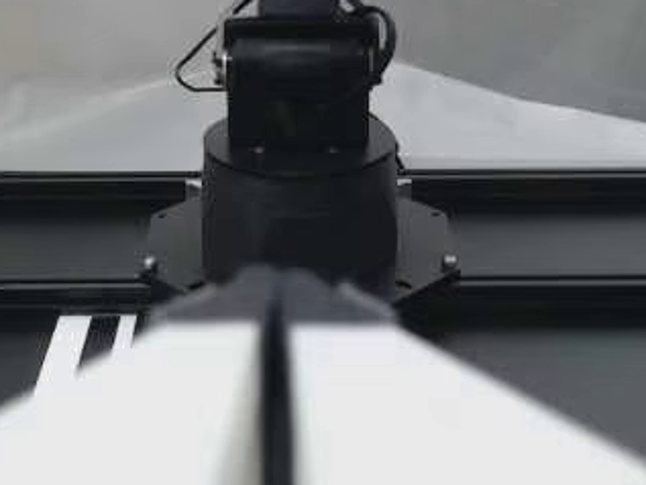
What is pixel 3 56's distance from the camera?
998 mm

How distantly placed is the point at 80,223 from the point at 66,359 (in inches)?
7.14

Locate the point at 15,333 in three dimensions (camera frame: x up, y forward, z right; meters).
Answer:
(-0.053, 0.744, -0.178)

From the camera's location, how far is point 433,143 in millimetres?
1011

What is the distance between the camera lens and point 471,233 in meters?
0.879

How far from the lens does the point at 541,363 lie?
0.721 m

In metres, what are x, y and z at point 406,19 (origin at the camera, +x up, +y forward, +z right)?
(0.178, 1.043, 0.066)

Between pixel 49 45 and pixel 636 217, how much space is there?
1.497ft

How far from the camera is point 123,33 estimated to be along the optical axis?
99.5 cm

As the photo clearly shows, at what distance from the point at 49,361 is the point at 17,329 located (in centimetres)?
4.3

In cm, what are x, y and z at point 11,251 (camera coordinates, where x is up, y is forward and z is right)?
(-0.6, 84.0, -20.4)

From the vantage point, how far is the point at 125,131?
1019 millimetres

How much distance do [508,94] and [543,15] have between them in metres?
0.070

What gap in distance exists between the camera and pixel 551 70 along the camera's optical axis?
3.446ft

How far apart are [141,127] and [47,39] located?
0.325 ft

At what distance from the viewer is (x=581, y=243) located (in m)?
0.868

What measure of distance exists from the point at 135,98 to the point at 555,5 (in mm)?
337

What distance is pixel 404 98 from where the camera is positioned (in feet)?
3.506
